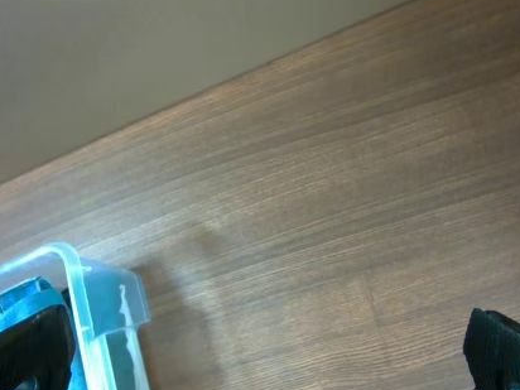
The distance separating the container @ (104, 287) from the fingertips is 373 millimeters.
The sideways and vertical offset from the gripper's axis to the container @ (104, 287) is 179 millimeters to the left and 203 millimeters down.
